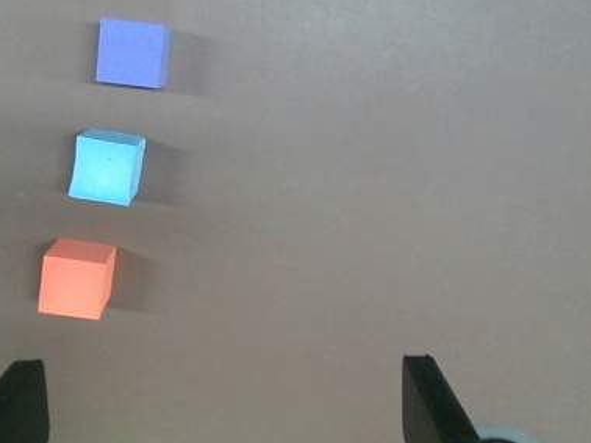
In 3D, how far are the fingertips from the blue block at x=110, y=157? Estimated at 445mm.
